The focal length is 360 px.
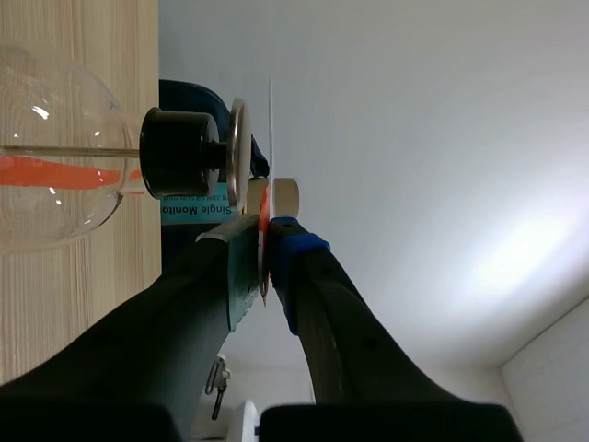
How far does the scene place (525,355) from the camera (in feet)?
7.152

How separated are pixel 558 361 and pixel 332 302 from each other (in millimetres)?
2441

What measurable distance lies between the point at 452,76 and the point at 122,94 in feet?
2.613

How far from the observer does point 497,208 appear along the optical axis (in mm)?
1255

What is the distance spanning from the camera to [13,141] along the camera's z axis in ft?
0.430

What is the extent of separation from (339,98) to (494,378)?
237.9 centimetres

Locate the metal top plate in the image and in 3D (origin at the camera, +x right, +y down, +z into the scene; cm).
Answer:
[237, 152], at (-2.4, -2.6, 13.9)

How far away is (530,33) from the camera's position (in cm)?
81.9

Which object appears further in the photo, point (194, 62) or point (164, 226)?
point (194, 62)

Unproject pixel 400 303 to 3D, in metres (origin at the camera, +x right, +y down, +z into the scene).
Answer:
(0.497, 0.418, 1.776)

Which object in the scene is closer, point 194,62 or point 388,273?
point 194,62

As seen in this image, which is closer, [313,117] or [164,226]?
[164,226]

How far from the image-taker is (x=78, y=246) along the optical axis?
0.301 m

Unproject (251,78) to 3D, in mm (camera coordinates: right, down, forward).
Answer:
(-120, -348, 892)

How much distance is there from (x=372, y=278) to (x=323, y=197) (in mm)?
569

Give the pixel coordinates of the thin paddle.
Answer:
(270, 137)

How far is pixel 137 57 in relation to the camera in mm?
425

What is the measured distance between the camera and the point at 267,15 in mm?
783

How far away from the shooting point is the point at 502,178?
1.149 m
